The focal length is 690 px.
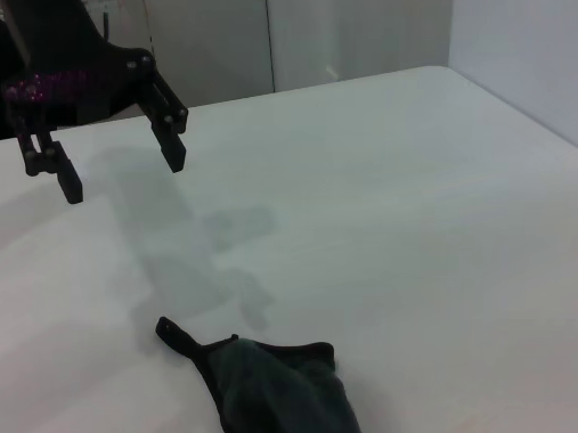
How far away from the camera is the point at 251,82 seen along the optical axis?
1980 millimetres

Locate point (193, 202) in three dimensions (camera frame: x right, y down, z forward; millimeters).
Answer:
(-87, -13, 631)

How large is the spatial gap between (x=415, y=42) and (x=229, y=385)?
0.843 metres

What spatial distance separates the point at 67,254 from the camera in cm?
56.9

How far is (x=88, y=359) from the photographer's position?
0.467m

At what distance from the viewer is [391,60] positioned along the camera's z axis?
1.207 metres

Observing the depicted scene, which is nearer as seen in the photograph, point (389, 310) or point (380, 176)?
point (389, 310)

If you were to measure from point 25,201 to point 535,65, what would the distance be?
0.522 metres

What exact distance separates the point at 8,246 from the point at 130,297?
136 millimetres

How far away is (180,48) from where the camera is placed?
72.46 inches

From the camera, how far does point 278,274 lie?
1.759 ft

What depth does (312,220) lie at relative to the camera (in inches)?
23.53

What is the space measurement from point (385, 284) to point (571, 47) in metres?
0.320

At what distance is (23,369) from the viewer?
0.461m

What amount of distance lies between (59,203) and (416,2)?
697 millimetres

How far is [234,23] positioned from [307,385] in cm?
160.0

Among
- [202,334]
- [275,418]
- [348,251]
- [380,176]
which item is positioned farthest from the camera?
[380,176]

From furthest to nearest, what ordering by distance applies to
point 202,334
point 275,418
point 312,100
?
point 312,100, point 202,334, point 275,418

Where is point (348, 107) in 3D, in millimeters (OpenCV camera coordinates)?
(68, -125, 789)

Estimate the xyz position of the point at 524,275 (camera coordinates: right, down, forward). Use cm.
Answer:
(17.8, 4.4, 52.2)

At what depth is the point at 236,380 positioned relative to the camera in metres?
0.422

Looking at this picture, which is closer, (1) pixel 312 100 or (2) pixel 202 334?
(2) pixel 202 334
